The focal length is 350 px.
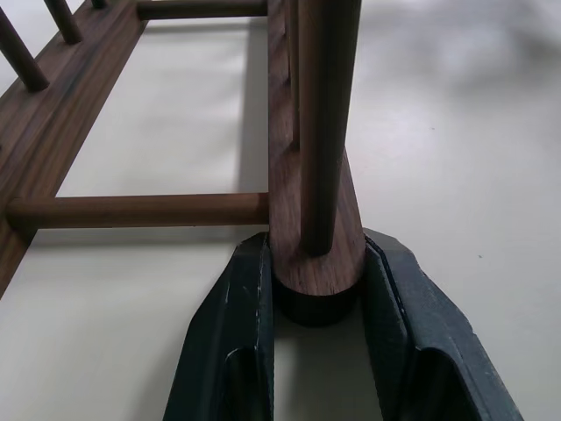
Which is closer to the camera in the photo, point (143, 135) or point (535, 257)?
point (535, 257)

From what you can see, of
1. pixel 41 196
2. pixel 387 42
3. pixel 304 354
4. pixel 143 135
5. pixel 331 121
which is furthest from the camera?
pixel 387 42

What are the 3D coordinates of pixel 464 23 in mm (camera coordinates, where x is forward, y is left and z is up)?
(201, -108, 110)

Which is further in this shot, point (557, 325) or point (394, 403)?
point (557, 325)

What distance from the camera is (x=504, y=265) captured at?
10.4cm

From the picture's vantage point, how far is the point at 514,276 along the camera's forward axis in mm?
102

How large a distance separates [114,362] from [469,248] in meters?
0.108

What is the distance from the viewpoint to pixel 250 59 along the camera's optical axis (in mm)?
188

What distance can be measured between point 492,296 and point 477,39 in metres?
0.159

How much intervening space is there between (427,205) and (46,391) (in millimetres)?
124

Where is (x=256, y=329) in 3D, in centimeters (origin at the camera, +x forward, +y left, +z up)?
(6.3, 0.4, -2.2)

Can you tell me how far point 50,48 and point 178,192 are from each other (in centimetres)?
10.0

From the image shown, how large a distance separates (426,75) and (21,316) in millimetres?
189

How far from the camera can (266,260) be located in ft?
0.265

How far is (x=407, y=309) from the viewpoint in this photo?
0.064 metres

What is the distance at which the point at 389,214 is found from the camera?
11.7 centimetres

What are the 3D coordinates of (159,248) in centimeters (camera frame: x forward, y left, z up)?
(11.1, 3.9, -1.2)

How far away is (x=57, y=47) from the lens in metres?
0.158

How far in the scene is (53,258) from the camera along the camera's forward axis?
112 mm

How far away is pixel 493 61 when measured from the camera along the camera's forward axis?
0.575 ft

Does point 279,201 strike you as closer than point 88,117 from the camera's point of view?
Yes

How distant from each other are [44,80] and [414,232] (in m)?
0.152

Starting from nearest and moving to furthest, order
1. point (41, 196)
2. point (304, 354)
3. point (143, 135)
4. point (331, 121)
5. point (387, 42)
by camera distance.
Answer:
point (331, 121) → point (304, 354) → point (41, 196) → point (143, 135) → point (387, 42)
